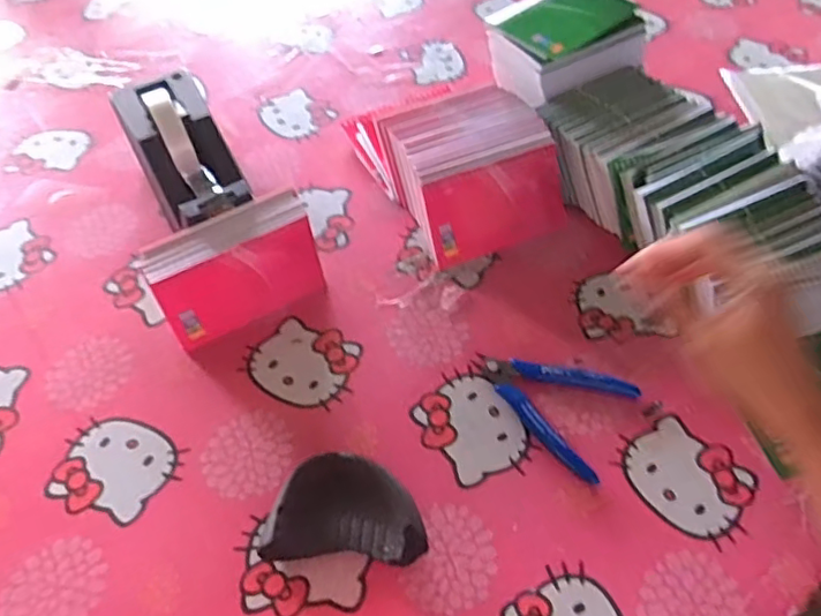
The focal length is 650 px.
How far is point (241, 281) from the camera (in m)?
0.519
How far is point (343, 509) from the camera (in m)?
0.421
